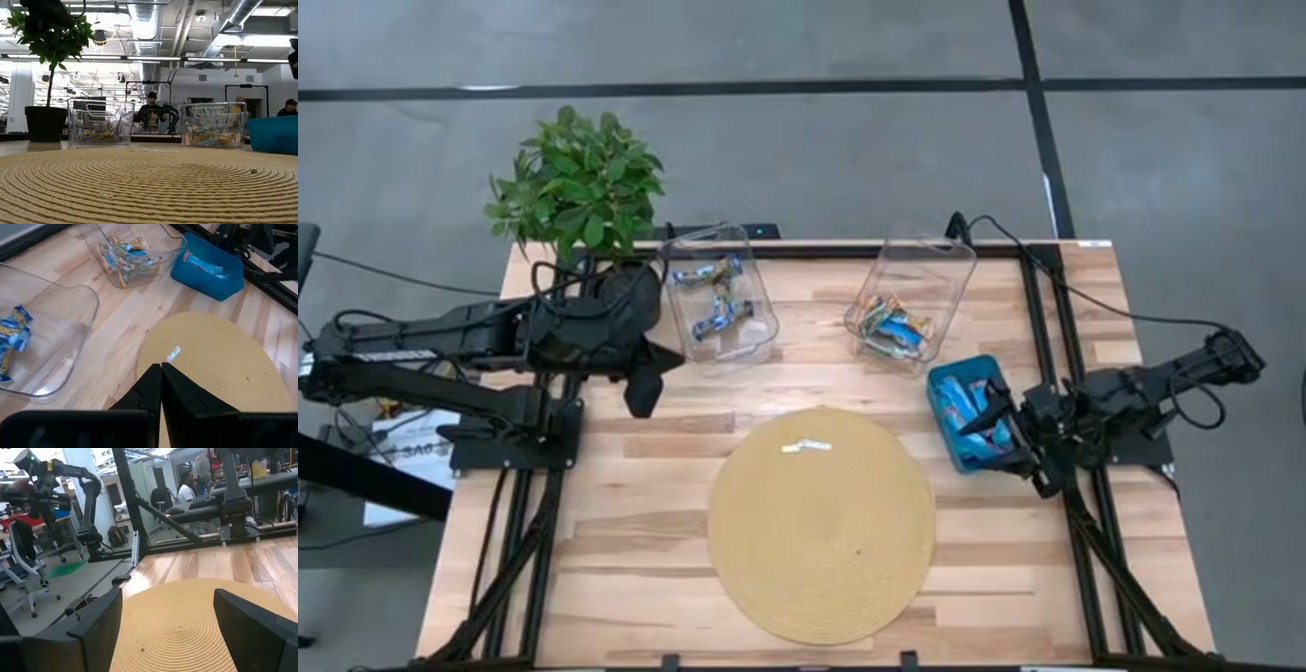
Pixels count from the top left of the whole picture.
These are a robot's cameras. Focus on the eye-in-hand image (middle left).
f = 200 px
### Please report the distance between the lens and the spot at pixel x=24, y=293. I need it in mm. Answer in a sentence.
The distance between the lens and the spot at pixel x=24, y=293 is 371 mm.

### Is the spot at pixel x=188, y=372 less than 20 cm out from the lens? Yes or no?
no

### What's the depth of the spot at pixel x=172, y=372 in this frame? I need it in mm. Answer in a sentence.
From where the picture was taken, the spot at pixel x=172, y=372 is about 92 mm away.

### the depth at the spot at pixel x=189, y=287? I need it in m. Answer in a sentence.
In camera coordinates, the spot at pixel x=189, y=287 has a depth of 0.542 m.

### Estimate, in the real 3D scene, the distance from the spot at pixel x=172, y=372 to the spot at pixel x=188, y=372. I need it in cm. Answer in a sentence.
Between the spot at pixel x=172, y=372 and the spot at pixel x=188, y=372, the distance is 33.5 cm.

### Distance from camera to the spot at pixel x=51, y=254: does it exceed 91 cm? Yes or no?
no

